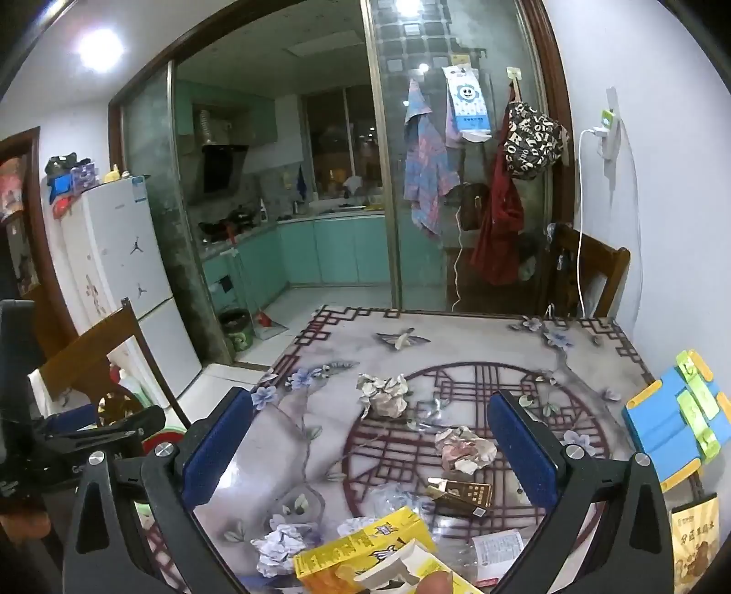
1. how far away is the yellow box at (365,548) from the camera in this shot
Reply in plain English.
It's roughly 19.0 centimetres from the lens.
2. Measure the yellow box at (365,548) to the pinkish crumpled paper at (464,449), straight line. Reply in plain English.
Estimated: 18.9 centimetres.
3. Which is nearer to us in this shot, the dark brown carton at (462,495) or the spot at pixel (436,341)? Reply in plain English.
The dark brown carton at (462,495), I think.
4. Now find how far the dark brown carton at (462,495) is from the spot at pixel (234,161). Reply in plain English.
311.5 centimetres
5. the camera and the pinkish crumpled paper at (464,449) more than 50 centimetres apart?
no
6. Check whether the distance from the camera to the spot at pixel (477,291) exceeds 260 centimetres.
no
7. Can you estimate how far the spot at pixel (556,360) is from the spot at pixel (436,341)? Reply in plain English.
That's roughly 28.8 centimetres.
